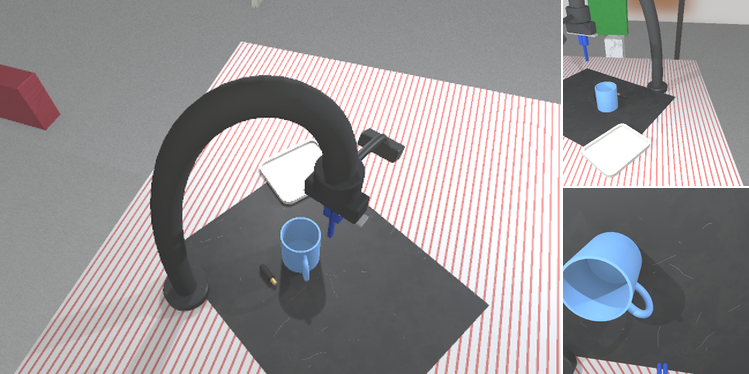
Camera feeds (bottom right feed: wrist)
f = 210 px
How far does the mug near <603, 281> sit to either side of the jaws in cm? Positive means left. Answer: 8.7
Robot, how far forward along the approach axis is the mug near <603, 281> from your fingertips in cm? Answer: 16.8
